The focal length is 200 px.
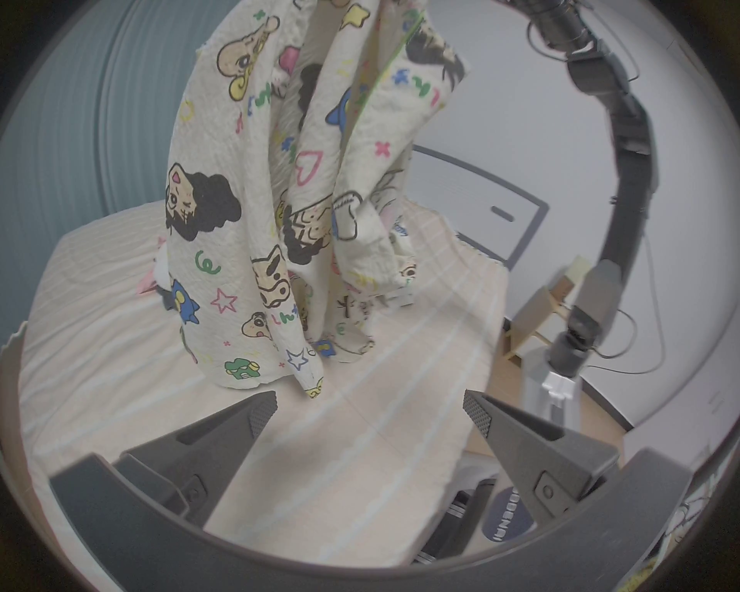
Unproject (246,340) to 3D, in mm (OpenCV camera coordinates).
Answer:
(-127, 46, 183)

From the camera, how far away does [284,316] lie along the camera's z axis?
13.5 centimetres

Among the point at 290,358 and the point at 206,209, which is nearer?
the point at 206,209

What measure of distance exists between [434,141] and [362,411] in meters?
1.45

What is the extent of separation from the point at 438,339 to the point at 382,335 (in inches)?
5.59

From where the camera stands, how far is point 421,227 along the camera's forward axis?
3.145 ft

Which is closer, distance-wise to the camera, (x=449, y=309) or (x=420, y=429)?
(x=420, y=429)

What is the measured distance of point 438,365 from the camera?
395mm

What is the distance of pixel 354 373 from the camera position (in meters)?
0.34

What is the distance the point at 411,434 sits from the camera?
0.909 feet

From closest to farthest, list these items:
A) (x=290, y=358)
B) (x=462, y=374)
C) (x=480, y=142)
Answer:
1. (x=290, y=358)
2. (x=462, y=374)
3. (x=480, y=142)

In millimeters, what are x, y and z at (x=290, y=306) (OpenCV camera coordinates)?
(-56, 8, 136)

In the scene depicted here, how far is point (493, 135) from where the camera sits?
0.80m

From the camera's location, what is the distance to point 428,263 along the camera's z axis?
735mm

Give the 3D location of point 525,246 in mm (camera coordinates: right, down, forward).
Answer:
(890, -274, 926)

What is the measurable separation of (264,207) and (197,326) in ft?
0.44

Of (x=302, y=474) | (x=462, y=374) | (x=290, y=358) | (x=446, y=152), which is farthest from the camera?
(x=446, y=152)

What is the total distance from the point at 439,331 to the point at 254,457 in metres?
0.45

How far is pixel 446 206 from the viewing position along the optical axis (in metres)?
1.16

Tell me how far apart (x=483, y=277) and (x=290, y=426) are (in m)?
0.88

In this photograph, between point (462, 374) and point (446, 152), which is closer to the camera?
point (462, 374)

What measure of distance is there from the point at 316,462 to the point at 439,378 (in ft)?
0.89

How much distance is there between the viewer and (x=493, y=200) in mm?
963
